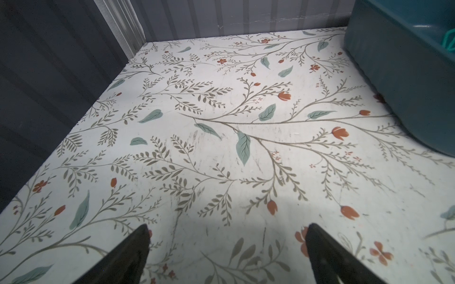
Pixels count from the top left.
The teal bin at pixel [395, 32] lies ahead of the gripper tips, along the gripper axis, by 10.9 centimeters.
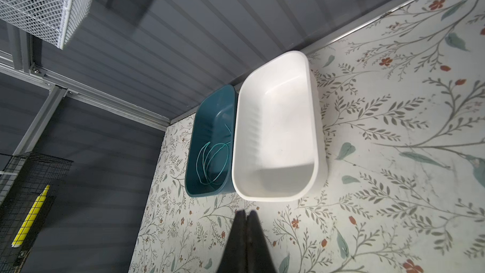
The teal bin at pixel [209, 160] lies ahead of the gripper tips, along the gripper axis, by 32.3 centimeters.
